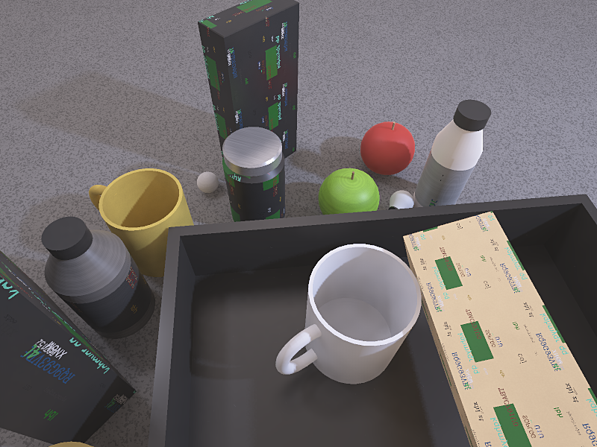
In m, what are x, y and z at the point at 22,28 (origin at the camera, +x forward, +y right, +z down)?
(0.695, -0.480, -0.339)

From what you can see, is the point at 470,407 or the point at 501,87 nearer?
the point at 470,407

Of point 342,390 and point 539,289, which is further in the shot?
point 539,289

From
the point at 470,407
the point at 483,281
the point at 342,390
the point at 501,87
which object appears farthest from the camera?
the point at 501,87

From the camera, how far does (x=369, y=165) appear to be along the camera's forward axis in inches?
19.00

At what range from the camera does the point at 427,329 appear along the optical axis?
0.381m

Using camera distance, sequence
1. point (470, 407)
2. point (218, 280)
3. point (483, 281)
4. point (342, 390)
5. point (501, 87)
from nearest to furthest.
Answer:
point (470, 407) < point (483, 281) < point (342, 390) < point (218, 280) < point (501, 87)

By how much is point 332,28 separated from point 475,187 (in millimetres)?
408

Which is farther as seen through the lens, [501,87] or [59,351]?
[501,87]

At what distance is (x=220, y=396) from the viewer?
13.45 inches

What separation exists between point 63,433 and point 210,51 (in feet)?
1.083

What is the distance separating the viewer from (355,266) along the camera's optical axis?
0.345m

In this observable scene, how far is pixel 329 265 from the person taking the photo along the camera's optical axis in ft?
1.079

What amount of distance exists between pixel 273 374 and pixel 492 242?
212mm

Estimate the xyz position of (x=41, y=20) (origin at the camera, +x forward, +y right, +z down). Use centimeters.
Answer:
(71.3, -45.8, -36.2)

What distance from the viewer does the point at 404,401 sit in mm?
342

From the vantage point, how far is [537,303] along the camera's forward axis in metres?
0.254

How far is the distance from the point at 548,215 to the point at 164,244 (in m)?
0.373

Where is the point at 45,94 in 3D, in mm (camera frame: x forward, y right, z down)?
(588, -371, -190)

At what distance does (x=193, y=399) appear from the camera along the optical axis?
340 millimetres

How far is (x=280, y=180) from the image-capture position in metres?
0.395

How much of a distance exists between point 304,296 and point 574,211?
279mm

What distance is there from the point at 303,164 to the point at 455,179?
189 mm
